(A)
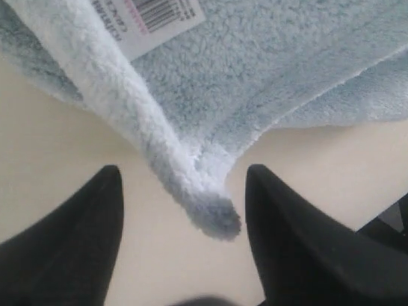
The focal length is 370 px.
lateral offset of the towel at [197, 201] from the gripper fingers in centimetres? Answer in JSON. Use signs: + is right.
{"right_cm": 0.2}
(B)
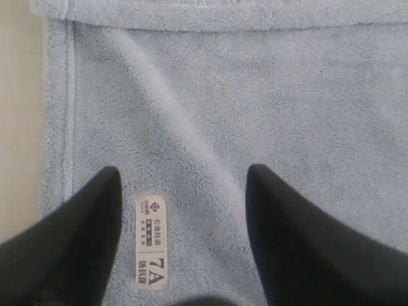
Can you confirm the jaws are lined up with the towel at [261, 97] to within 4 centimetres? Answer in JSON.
{"estimate": false}
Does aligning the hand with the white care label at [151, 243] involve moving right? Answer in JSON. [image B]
{"estimate": false}
